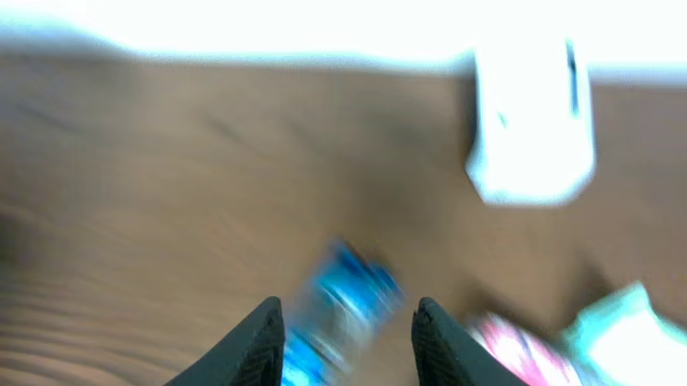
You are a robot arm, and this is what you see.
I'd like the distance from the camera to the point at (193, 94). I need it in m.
Approx. 0.385 m

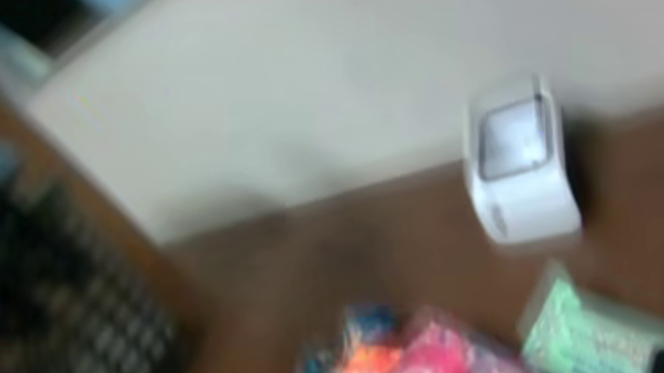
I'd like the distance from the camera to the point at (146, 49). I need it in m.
Approx. 0.790 m

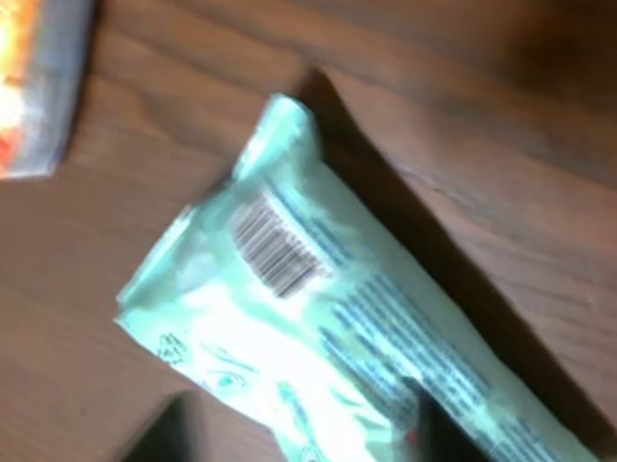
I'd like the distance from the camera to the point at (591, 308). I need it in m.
Approx. 0.141 m

